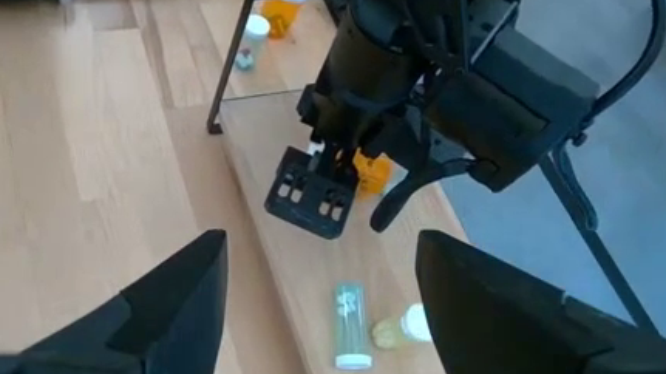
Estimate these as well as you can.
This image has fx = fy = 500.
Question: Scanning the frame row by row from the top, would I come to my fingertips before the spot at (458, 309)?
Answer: Yes.

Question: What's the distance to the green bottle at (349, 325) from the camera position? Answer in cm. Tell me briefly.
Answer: 40.3cm or so.

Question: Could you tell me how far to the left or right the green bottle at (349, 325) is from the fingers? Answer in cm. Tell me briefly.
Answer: Just about 5.4cm right.

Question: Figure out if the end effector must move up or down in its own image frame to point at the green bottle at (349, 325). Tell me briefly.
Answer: Down in the wrist-cam view.

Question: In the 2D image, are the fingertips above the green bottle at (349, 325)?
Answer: Yes.

